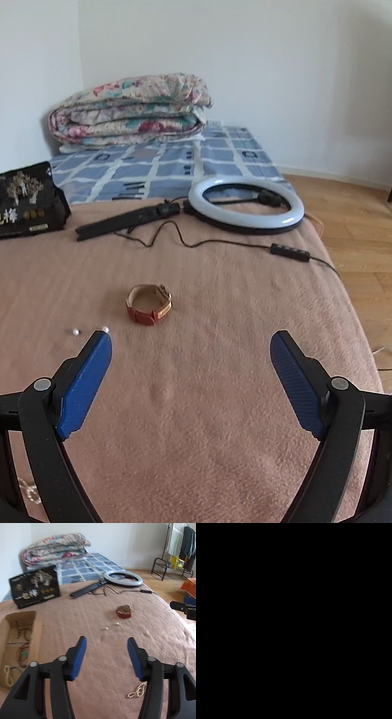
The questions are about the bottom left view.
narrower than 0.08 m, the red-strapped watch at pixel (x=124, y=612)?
Yes

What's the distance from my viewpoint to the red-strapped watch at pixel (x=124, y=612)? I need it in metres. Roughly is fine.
0.38 m

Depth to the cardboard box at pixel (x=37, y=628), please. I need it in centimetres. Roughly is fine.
25 cm

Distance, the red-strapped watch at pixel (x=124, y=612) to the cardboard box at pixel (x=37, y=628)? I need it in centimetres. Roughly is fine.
30 cm

